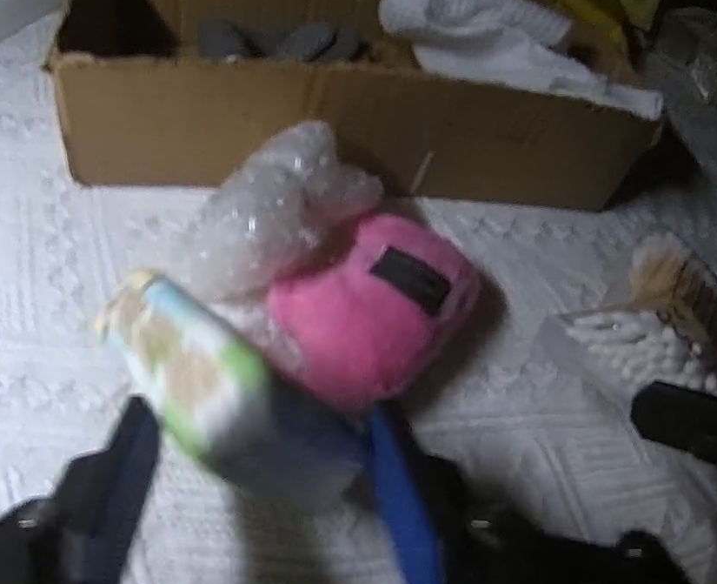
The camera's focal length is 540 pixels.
what depth is the spot at pixel (182, 98) at
Tell me briefly.
The depth is 16.4 centimetres.
How far does the spot at pixel (371, 196) lie from the point of view of this shot? Tell me briefly.
It's 18.7 centimetres away.
How far away does the spot at pixel (129, 62) sit from the point where this was shot? Tell me briefly.
14.5 centimetres or so.
Calculate the distance from the spot at pixel (352, 368) to the spot at pixel (129, 62). Tell me briefly.
I get 11.7 centimetres.
Along the viewing direction, how far away is the spot at pixel (421, 106)? Tell me briefly.
18.3 centimetres from the camera.
Quick one: the spot at pixel (69, 51) or the spot at pixel (475, 517), which is farther out from the camera? Tell me briefly.
The spot at pixel (69, 51) is more distant.
Say the depth of the spot at pixel (352, 368). Tell me briefly.
Around 15.3 centimetres.
